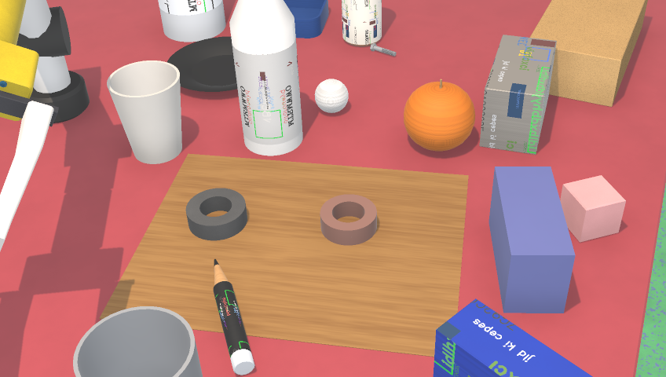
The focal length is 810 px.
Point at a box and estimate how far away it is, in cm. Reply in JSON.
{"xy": [517, 94], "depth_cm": 85.0}
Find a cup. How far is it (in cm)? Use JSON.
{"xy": [149, 112], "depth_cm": 85.0}
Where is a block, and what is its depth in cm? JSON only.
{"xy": [530, 240], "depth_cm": 67.9}
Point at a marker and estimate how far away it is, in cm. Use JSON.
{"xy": [232, 323], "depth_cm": 68.5}
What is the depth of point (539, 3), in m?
1.18
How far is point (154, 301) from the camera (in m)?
0.73
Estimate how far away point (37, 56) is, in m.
0.59
